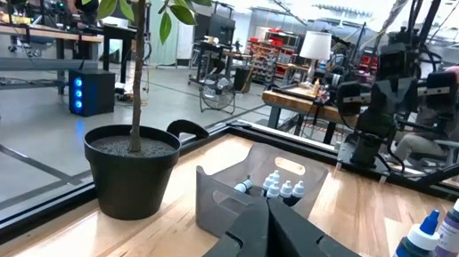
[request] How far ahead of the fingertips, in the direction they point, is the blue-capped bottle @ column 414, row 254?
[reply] 6.2 in.
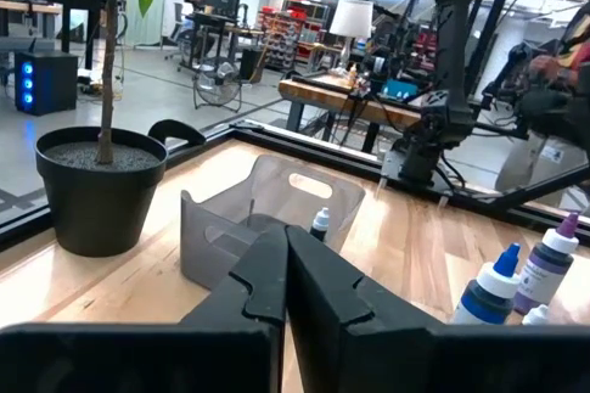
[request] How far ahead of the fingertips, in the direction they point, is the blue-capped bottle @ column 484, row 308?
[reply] 6.2 in.
